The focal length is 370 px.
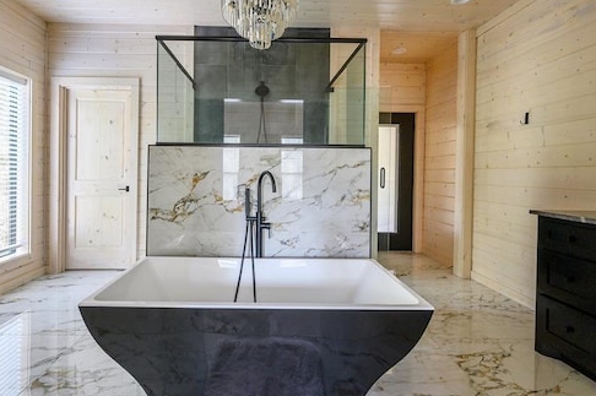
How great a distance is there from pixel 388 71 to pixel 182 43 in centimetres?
315

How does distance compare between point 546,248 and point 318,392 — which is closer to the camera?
point 318,392

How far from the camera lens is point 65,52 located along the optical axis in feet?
12.1

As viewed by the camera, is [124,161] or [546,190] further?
[124,161]

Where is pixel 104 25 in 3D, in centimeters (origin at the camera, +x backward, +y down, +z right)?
(-371, -186, -208)

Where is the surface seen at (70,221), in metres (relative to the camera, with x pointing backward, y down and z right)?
(-3.88, 0.26, -2.50)

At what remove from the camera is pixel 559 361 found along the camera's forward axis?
8.02 feet

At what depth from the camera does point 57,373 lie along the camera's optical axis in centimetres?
200

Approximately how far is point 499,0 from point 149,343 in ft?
12.7

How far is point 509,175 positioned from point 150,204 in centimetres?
314

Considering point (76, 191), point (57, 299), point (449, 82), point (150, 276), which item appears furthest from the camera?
point (449, 82)

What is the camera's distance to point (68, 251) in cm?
391

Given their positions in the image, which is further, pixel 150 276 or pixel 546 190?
pixel 546 190

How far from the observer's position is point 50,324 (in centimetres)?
259

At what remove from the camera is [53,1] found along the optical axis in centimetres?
316

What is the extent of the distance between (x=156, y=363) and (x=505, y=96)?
12.0 ft

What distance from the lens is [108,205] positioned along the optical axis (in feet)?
12.9

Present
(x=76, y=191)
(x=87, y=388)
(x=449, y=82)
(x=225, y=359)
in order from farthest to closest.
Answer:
(x=449, y=82) > (x=76, y=191) > (x=87, y=388) > (x=225, y=359)

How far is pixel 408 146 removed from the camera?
526cm

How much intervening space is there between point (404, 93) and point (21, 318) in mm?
4959

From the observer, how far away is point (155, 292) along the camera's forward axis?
7.58ft

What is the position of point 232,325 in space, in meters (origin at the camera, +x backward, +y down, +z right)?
(-1.56, 0.52, -0.28)

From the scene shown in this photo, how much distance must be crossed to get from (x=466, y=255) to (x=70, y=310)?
12.6ft
